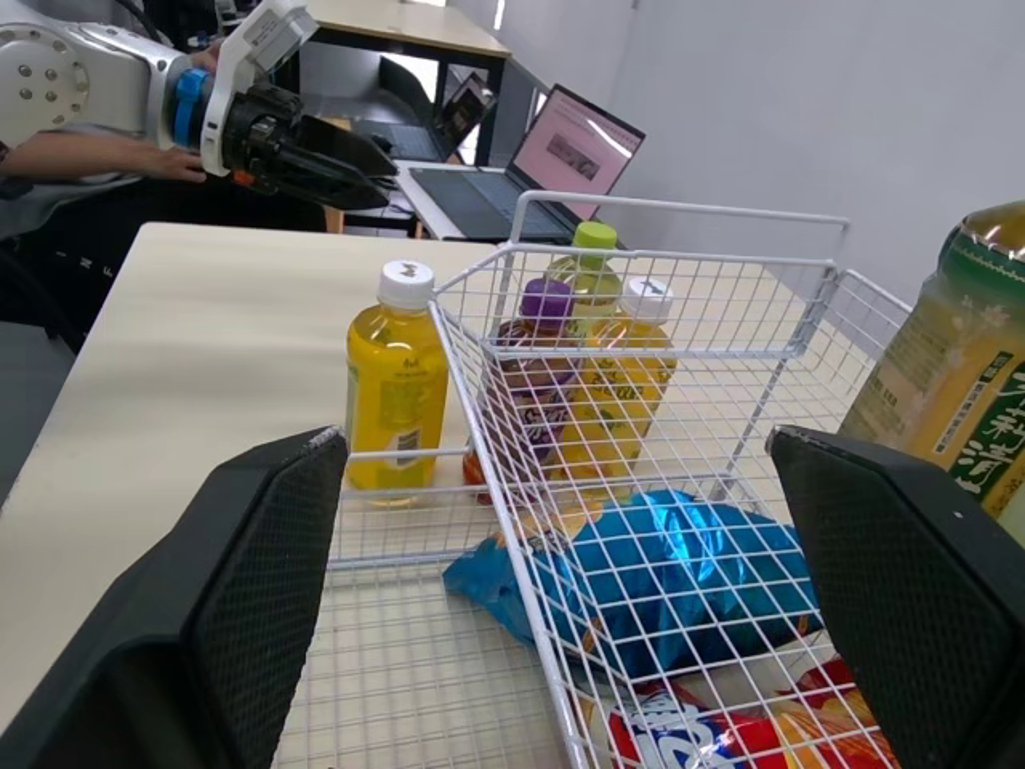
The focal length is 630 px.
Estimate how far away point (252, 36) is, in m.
0.336
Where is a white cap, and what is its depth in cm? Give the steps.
Position in the image: (407, 281)
Edge pixels: (405, 261), (405, 310)
Size in pixels = 310 - 261 = 49 px
Physical size ≈ 2.6 cm
Distance from the camera = focal length * physical size / size in pixels = 630 * 2.6 / 49 = 33.4 cm
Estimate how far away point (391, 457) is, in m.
0.323
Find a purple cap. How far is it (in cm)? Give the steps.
Position in the image: (546, 305)
Edge pixels: (524, 298), (570, 309)
Size in pixels = sqrt((570 - 524)^2 + (309 - 298)^2) = 47 px
Physical size ≈ 2.4 cm
Distance from the camera = focal length * physical size / size in pixels = 630 * 2.4 / 47 = 32.2 cm
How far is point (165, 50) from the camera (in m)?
0.369
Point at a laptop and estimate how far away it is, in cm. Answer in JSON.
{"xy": [578, 148], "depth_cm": 116.3}
